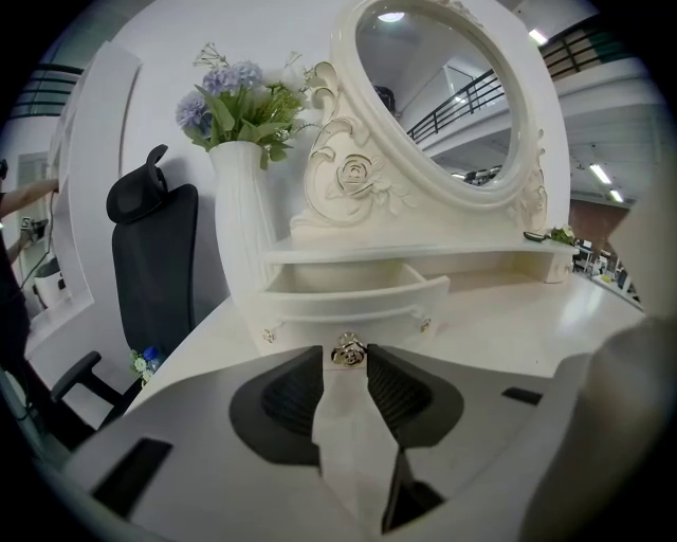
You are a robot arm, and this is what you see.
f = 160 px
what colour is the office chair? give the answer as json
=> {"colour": "black"}
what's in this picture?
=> a gripper reaches toward the knob of a small open drawer on a white dressing table with an ornate mirror, next to a vase of flowers and an office chair.
Along the viewing direction, how far away is the surface at (221, 211) (cm)? Digits only.
=> 18
Could you tell me how far apart the tall vase at (242, 229) and the surface at (220, 328) really are (cm)? Digits only.
=> 14
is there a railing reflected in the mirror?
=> yes, there is
